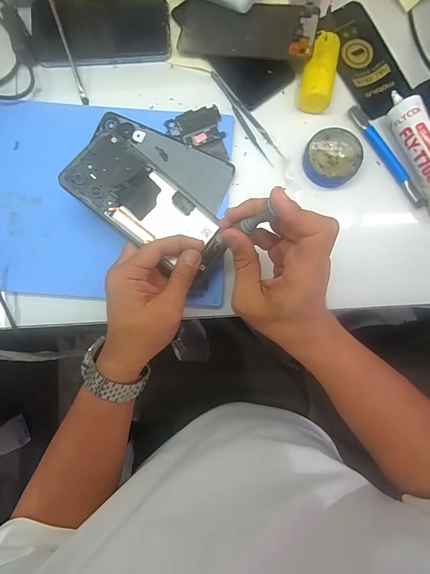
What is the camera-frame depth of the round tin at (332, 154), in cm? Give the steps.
Edges: (301, 158), (363, 158)
Actual span across the line of sight ≈ 7.0 cm
Span in the image = 363 − 301 = 62 px
Focal length ≈ 320 px
Distance = focal length × actual span / span in the image = 320 × 7.0 / 62 = 36.1 cm
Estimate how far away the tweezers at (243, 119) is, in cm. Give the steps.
Edges: (210, 75), (283, 167)
Actual span across the line of sight ≈ 13.8 cm
Span in the image = √((283 − 210)² + (167 − 75)²) = 117 px
Distance = focal length × actual span / span in the image = 320 × 13.8 / 117 = 37.7 cm
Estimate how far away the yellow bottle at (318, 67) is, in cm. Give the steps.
Edges: (326, 31), (311, 114)
Actual span across the line of sight ≈ 9.7 cm
Span in the image = √((326 − 311)² + (114 − 31)²) = 84 px
Distance = focal length × actual span / span in the image = 320 × 9.7 / 84 = 37.0 cm
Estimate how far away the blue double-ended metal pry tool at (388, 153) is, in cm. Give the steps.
Edges: (351, 107), (422, 206)
Actual span across the line of sight ≈ 14.3 cm
Span in the image = √((422 − 351)² + (206 − 107)²) = 122 px
Distance = focal length × actual span / span in the image = 320 × 14.3 / 122 = 37.5 cm
